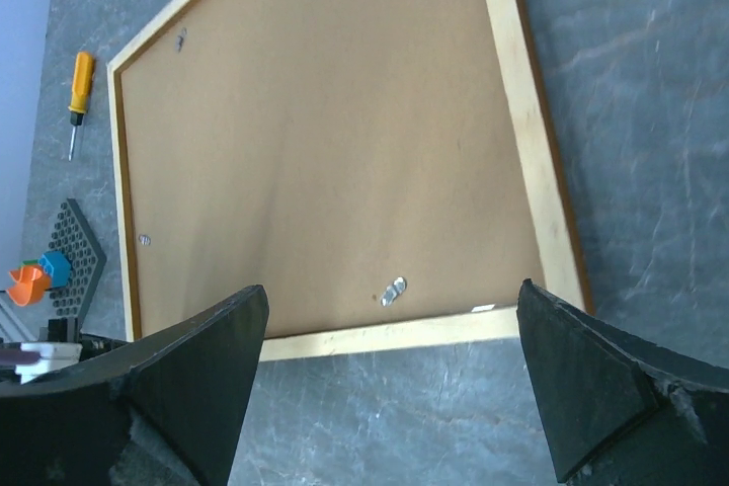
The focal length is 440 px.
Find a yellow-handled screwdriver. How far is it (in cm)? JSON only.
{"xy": [83, 71], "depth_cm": 53.5}
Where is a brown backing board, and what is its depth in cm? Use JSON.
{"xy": [321, 157], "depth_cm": 30.7}
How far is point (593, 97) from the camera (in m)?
0.21
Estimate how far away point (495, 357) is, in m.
0.24
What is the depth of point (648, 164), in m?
0.20
